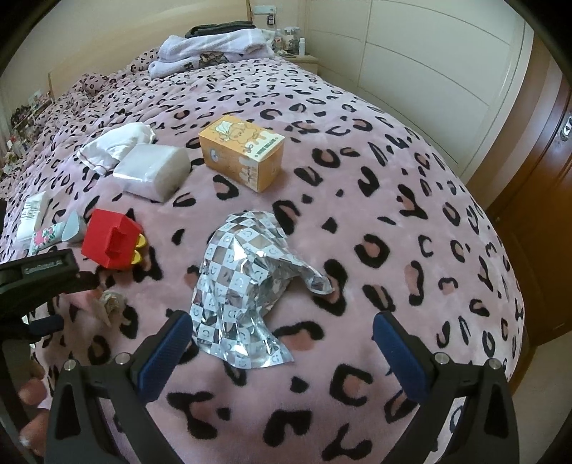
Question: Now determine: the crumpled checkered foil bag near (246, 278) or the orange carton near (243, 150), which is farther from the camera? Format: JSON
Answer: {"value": "orange carton"}

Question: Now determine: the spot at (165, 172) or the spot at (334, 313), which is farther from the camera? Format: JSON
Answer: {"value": "spot at (165, 172)"}

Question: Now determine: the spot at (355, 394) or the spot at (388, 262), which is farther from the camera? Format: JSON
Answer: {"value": "spot at (388, 262)"}

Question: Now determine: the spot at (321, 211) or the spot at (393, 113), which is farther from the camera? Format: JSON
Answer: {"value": "spot at (393, 113)"}

